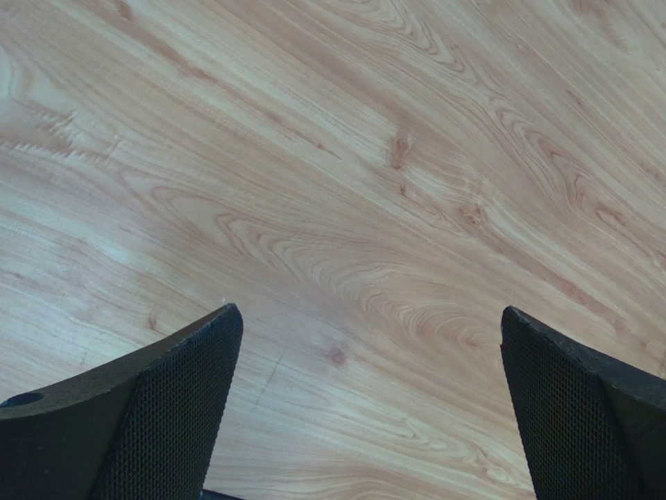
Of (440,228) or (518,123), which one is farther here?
(518,123)

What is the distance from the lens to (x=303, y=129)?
1.098 feet

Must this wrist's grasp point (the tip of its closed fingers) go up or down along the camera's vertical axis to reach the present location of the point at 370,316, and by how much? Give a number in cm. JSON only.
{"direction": "down", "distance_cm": 3.2}

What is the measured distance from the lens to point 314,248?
338mm

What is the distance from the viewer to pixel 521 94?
41.0 centimetres

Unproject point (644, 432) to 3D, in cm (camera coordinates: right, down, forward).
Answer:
(4.8, 2.8, 6.5)

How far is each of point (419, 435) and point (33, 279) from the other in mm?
299

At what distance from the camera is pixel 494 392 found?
399 millimetres

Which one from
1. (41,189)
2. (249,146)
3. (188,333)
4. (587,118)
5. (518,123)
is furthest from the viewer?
(587,118)

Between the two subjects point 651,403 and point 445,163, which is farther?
point 445,163

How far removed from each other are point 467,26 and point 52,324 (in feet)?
1.275

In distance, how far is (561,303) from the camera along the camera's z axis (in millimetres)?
430

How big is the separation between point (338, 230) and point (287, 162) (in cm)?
6.2

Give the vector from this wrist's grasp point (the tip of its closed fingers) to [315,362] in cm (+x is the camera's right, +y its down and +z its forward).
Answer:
(-2.5, 6.3, 19.0)

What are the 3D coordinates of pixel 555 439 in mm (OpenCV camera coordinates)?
(51, 43, 98)

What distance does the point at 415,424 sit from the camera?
1.212 ft

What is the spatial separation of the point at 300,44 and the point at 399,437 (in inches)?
12.45

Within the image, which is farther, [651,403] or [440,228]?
[440,228]

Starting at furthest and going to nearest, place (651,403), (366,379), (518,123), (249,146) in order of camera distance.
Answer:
(518,123), (366,379), (249,146), (651,403)

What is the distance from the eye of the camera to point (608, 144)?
454 millimetres

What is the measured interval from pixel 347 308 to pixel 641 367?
370 millimetres

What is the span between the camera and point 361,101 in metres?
0.351

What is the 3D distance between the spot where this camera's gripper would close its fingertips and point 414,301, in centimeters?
22.8

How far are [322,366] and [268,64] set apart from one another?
22.3cm

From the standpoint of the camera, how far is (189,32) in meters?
0.307

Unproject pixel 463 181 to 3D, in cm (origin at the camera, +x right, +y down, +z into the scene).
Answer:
(11.4, -6.0, 38.6)

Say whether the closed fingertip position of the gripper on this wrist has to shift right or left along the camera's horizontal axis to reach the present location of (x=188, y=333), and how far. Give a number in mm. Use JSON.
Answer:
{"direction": "left", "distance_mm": 49}
